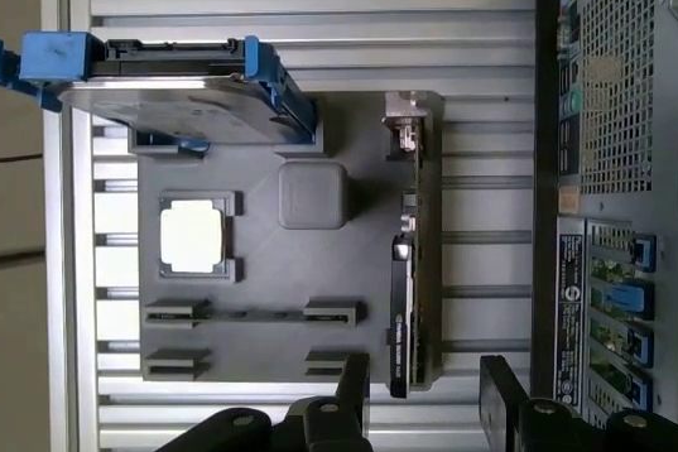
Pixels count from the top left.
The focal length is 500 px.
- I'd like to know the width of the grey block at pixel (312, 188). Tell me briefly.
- The grey block at pixel (312, 188) measures 29 mm across.
